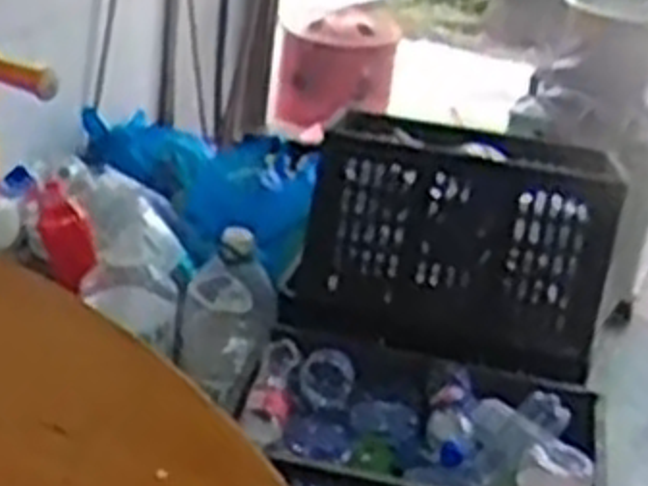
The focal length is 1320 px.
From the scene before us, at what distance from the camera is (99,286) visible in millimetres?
2107

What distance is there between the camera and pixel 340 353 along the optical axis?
170.2 centimetres

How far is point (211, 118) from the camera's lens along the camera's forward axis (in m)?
2.95

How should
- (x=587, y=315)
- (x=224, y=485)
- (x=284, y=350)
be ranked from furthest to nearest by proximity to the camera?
(x=587, y=315) → (x=284, y=350) → (x=224, y=485)

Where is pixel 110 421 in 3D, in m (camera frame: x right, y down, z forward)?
(-0.124, 0.103, 0.759)

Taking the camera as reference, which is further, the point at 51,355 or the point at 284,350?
the point at 284,350

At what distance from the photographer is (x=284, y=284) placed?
6.533 feet

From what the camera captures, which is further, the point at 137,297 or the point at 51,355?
the point at 137,297

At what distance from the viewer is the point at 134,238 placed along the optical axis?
2.16m

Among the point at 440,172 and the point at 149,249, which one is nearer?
the point at 440,172

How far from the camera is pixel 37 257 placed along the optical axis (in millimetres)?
2212

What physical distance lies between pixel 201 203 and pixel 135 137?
0.725 feet

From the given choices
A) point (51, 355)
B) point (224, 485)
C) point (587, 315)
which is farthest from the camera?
point (587, 315)

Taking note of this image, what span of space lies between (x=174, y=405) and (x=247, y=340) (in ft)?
3.77

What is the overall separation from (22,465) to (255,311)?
1303 mm

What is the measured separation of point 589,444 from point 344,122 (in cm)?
58.4

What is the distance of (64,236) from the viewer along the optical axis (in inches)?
87.80

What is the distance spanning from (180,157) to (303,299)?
0.76m

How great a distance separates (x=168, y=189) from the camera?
2.63 m

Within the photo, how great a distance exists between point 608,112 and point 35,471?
2036 millimetres

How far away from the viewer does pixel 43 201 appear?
7.251 feet

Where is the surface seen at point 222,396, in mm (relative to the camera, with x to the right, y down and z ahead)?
(-143, 217, 1860)

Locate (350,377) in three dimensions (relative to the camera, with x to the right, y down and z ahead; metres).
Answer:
(0.033, 0.172, 1.697)
